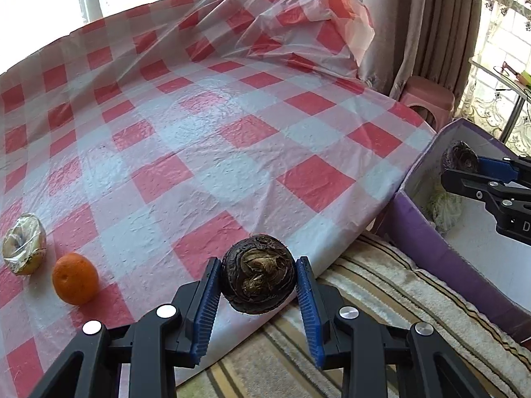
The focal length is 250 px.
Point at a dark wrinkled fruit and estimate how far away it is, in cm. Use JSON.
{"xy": [258, 281], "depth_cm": 10.7}
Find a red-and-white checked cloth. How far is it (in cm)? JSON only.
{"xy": [178, 127], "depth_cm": 30.8}
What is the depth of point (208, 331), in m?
0.080
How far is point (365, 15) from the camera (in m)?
0.363
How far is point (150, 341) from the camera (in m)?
0.060
